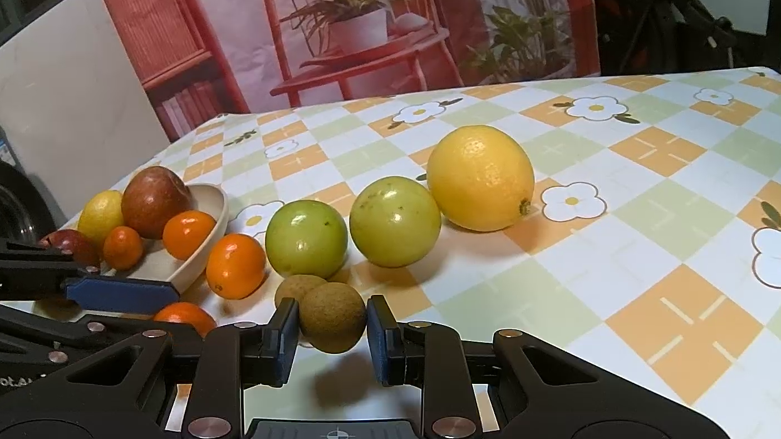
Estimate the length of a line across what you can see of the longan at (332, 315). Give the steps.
Actual size ≈ 2.5 cm
Opposite edges: (332, 282), (332, 353)
Size in pixels = 353 − 282 = 71 px
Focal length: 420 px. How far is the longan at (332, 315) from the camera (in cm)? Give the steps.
Distance = focal length × actual size ÷ size in pixels = 420 × 2.5 ÷ 71 = 14.8 cm
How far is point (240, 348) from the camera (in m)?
0.094
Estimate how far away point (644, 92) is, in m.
0.285
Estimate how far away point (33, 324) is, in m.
0.122
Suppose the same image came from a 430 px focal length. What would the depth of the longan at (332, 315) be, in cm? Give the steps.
Distance = focal length × actual size ÷ size in pixels = 430 × 2.5 ÷ 71 = 15.1 cm
